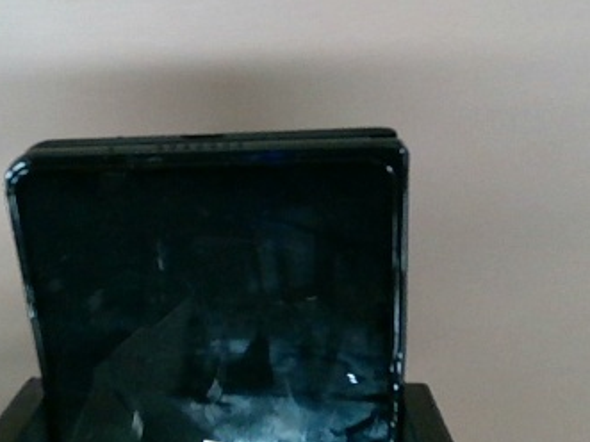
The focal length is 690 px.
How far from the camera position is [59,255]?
13.0cm

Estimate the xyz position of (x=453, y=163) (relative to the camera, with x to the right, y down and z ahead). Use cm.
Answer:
(5.9, -2.2, 25.7)

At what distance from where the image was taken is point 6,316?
0.791ft

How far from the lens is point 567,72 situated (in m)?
0.256

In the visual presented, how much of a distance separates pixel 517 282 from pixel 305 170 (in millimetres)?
178

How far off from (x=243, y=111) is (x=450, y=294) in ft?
0.354

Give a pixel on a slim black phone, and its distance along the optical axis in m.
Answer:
[211,335], 0.135 m

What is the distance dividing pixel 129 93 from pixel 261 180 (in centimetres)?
11.9

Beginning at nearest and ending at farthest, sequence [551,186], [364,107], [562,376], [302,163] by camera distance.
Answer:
[302,163] → [364,107] → [551,186] → [562,376]

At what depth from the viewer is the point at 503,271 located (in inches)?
10.79

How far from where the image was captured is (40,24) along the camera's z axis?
0.705 feet

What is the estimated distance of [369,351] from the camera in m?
0.136

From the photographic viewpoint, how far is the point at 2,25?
0.698 ft

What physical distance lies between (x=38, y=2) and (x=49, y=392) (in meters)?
0.131

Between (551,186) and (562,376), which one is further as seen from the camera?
(562,376)

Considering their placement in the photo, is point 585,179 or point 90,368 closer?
point 90,368

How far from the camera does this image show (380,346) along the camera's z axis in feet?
0.446

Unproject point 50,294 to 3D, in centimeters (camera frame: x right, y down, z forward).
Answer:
(-4.7, 1.4, 13.3)
